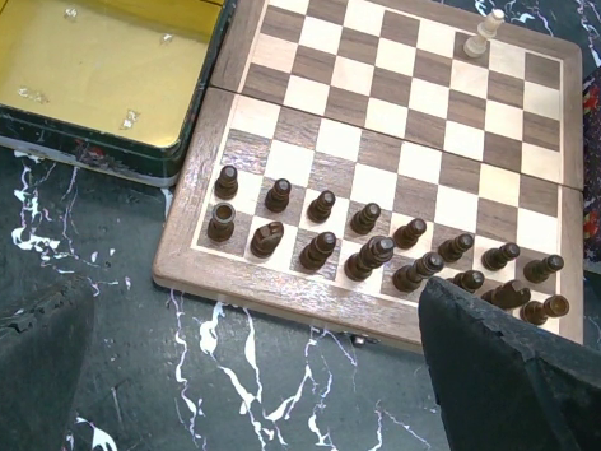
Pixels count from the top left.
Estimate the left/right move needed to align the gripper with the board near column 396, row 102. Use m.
0.102 m right
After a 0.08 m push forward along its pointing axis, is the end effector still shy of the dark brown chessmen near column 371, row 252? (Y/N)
Y
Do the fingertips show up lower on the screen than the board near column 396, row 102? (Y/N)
Y
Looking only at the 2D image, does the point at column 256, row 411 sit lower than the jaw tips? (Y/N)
Y
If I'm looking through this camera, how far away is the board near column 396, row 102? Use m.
~0.413 m
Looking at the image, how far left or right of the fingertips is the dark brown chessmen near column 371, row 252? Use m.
0.066 m right
